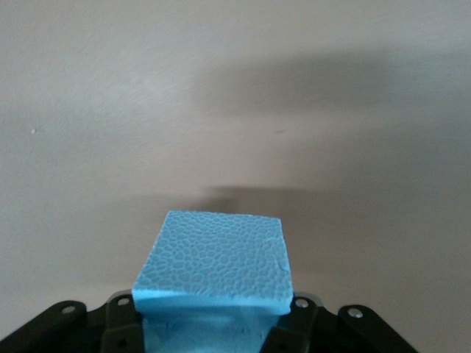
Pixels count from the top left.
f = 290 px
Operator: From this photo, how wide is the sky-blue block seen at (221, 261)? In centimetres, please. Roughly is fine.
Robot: I'd estimate 6 cm.
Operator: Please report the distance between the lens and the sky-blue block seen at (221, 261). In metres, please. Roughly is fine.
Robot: 0.12 m.
